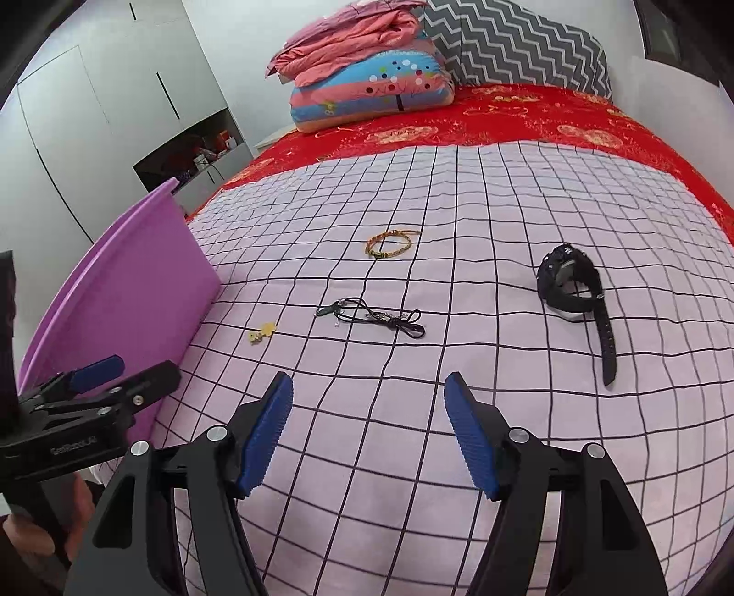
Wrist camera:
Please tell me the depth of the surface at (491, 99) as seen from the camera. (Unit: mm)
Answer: 855 mm.
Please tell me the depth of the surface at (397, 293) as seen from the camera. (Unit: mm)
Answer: 295 mm.
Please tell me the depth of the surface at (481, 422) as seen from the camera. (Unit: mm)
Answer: 80 mm.
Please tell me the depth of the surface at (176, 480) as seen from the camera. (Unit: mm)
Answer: 57 mm.
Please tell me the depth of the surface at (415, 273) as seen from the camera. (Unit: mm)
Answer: 307 mm.
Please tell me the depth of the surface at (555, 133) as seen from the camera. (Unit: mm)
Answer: 519 mm.
